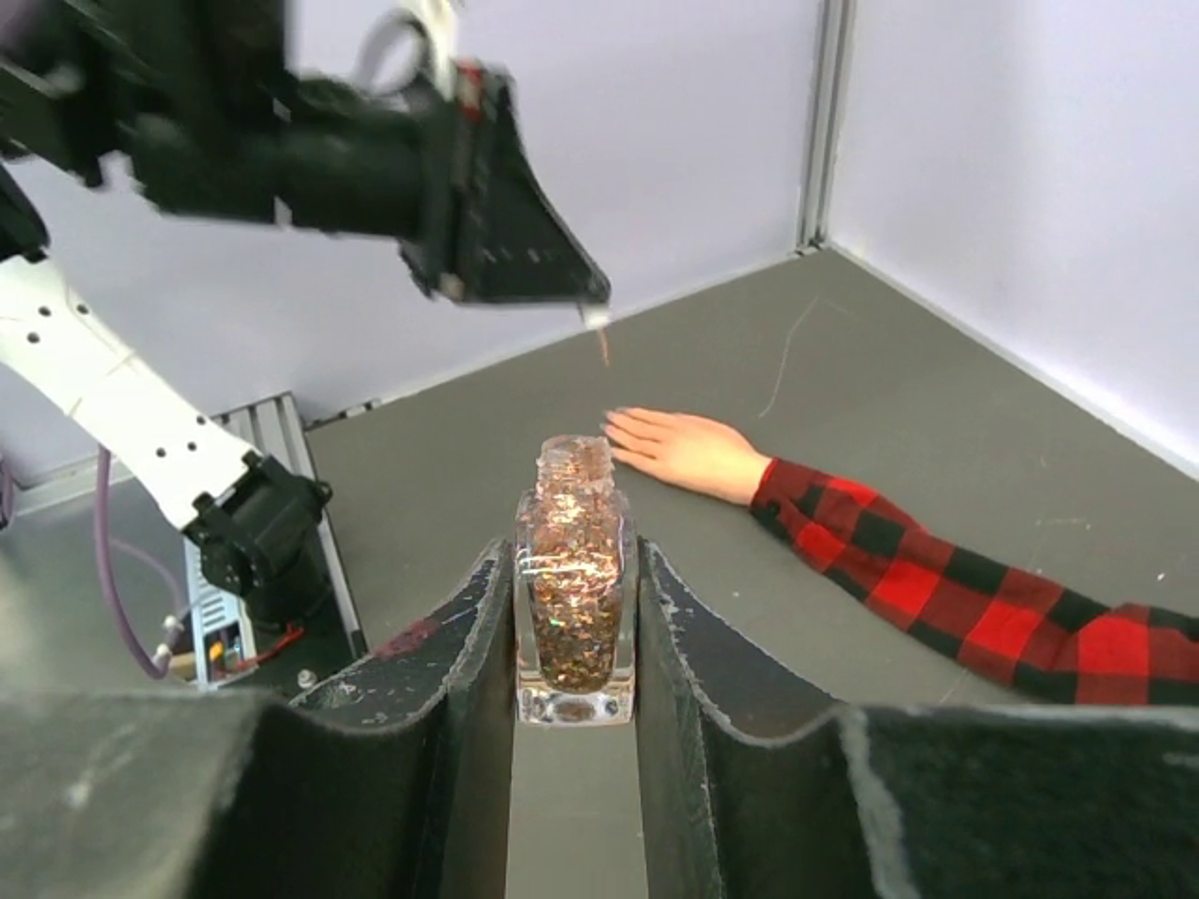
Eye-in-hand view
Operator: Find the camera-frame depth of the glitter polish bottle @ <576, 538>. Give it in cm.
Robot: about 11.8 centimeters
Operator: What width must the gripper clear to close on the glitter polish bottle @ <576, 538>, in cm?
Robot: about 1.9 centimeters
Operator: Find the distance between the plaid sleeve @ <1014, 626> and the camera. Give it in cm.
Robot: about 51.8 centimeters
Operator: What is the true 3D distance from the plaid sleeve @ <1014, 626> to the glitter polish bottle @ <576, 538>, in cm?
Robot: about 51.1 centimeters
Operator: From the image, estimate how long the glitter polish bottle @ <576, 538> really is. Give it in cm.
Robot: about 4.9 centimeters
